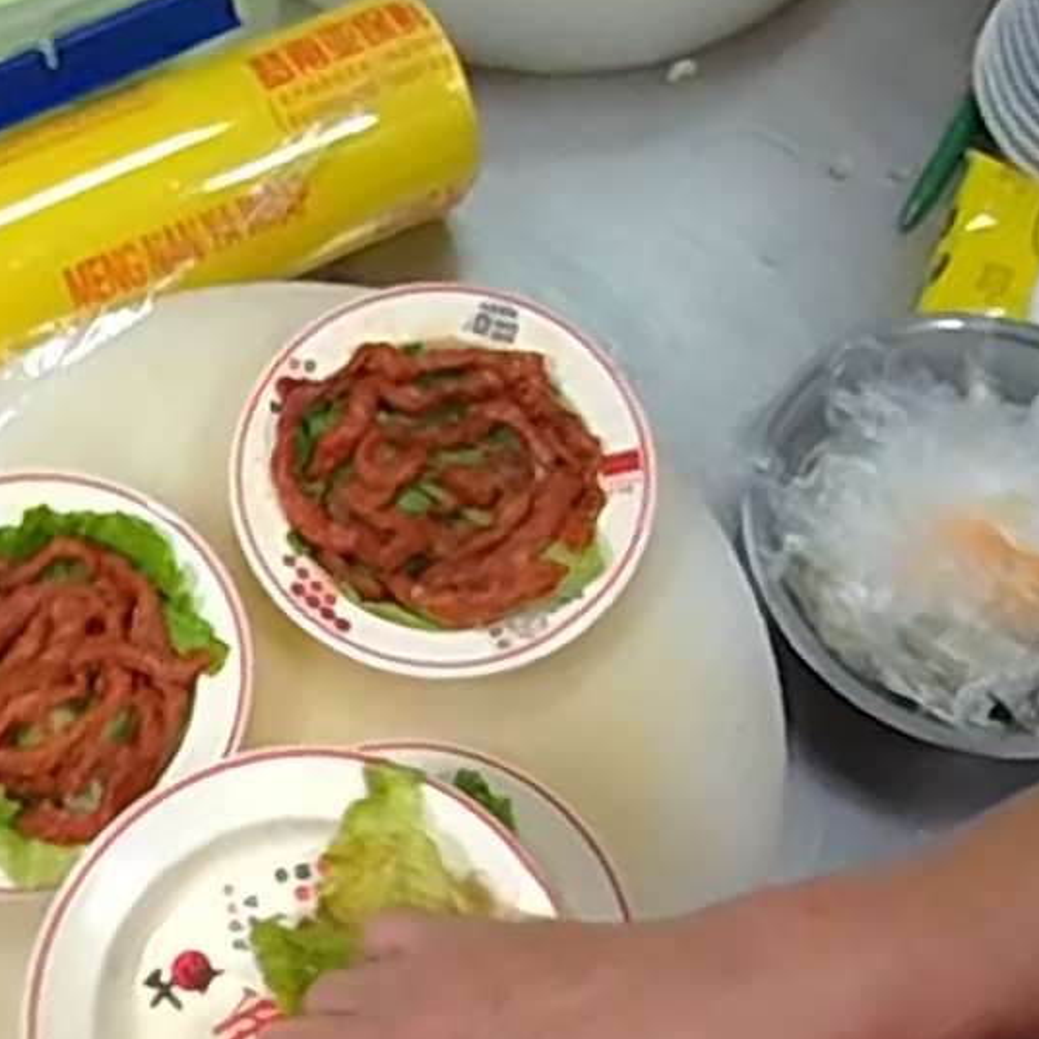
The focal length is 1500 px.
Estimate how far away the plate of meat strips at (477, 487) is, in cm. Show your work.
Edge pixels: (230, 482), (656, 482)
True size ≈ 16.7 cm
Apparent size = 656 - 230 = 426 px
Depth = focal length × true size / apparent size = 1500 × 16.7 / 426 = 58.8 cm
